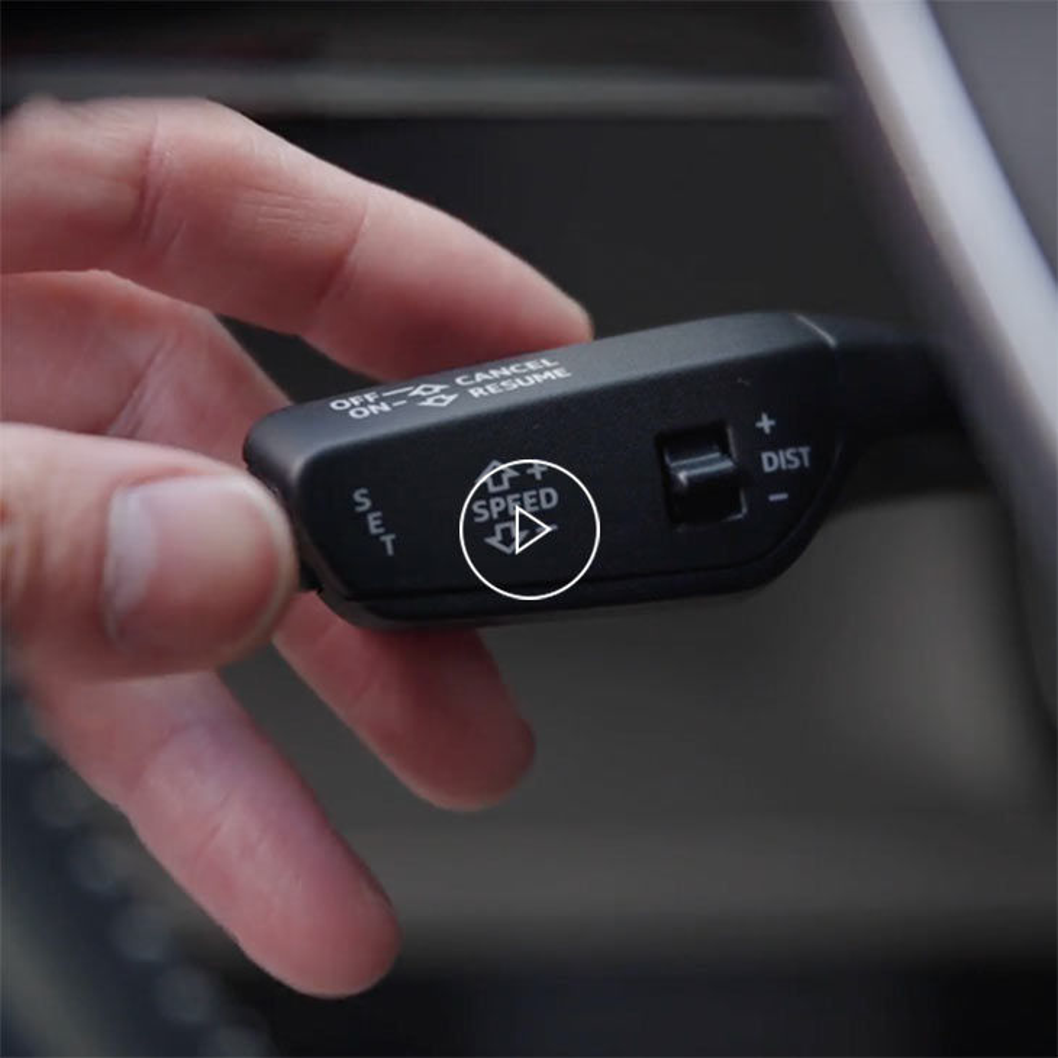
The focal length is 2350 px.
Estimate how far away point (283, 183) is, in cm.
38.0
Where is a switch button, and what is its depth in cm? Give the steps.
Position in the image: (700, 477)
Opposite edges: (692, 431), (710, 521)
Size in pixels = √((710 - 692)² + (521 - 431)²) = 92 px
Real size ≈ 1.2 cm
Distance = focal length × real size / size in pixels = 2350 × 1.2 / 92 = 30.7 cm
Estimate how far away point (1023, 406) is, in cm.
28.2
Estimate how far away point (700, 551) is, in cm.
31.4
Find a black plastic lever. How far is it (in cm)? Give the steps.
Position in the image: (587, 470)
Opposite edges: (297, 528), (941, 394)
Size in pixels = √((941 - 297)² + (528 - 394)²) = 658 px
Real size ≈ 8.6 cm
Distance = focal length × real size / size in pixels = 2350 × 8.6 / 658 = 30.7 cm
